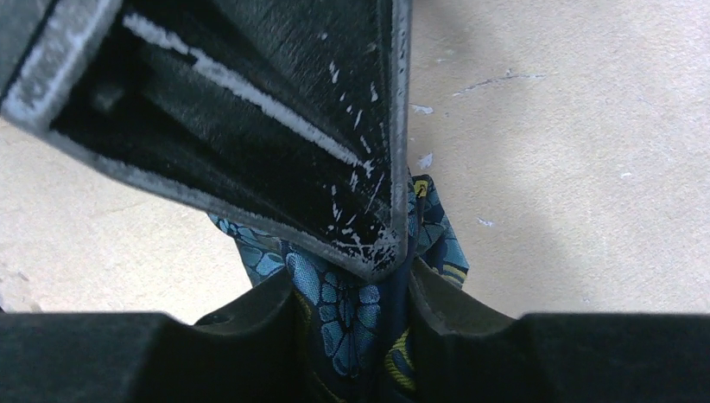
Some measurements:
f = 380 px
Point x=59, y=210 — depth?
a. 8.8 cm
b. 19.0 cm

b

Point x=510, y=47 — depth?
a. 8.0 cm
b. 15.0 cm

b

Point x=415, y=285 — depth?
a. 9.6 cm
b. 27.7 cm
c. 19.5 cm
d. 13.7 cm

a

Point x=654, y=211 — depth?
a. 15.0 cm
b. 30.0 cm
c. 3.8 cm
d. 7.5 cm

a

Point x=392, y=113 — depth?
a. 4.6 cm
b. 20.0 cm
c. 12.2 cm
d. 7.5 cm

d

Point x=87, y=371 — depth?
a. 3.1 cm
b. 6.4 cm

a

